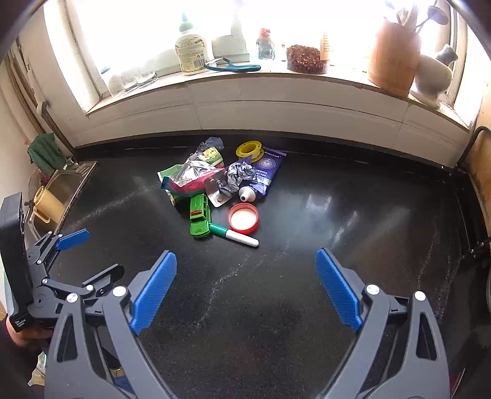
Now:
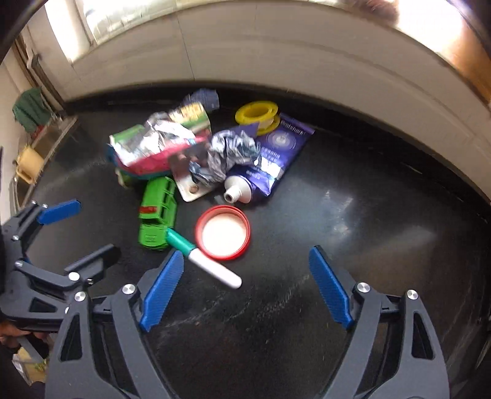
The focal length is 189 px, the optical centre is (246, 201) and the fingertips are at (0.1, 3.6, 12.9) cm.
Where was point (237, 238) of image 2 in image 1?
[251, 220]
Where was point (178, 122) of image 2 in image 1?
[203, 160]
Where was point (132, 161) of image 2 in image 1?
[183, 185]
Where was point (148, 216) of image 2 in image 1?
[197, 216]
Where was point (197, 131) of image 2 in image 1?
[215, 164]
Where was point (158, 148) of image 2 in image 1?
[195, 176]
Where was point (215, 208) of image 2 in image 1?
[236, 206]
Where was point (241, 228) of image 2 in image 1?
[252, 214]
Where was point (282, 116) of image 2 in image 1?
[264, 148]
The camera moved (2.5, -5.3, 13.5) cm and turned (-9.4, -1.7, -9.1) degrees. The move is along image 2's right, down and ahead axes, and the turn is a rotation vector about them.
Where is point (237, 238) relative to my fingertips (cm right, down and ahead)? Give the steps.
Match in image 1: (251, 220)
Lens distortion: small
Corrected for the turn = (251, 220) rotated by (9.4, 1.7, 9.1) degrees = (256, 190)
Shift in y = 190 - 238 = -48 px
Pixels from centre = 190 - 201 = -11 px
Depth = (focal length · move down - pixels from centre · move ahead) / shift = (189 · (-5.3) - (-11) · 13.5) / (-48) = (-1001.7 - (-148.5)) / (-48) = -853.2 / (-48) = 17.8 cm
Right of the camera = (x - centre x) · depth / focal length = (237 - 246) · 17.8 / 189 = -0.8 cm
Down from the camera = (y - centre y) · depth / focal length = (238 - 201) · 17.8 / 189 = 3.5 cm
From the fingertips = (right, down, depth) - fingertips = (-0.8, 3.5, 17.8) - (0.1, 3.6, 12.9) = (-0.9, -0.1, 4.9) cm
Between the fingers? no
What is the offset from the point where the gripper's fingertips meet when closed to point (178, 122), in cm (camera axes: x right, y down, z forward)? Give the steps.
Match in image 1: (203, 160)
Lens distortion: too large to triangulate
Depth ≈ 19.4 cm
Right of the camera ≈ -7.8 cm
Down from the camera ≈ -9.1 cm
From the fingertips = (right, down, depth) - fingertips = (-7.8, -9.1, 19.4) - (0.1, 3.6, 12.9) = (-7.9, -12.7, 6.5) cm
Between the fingers? no
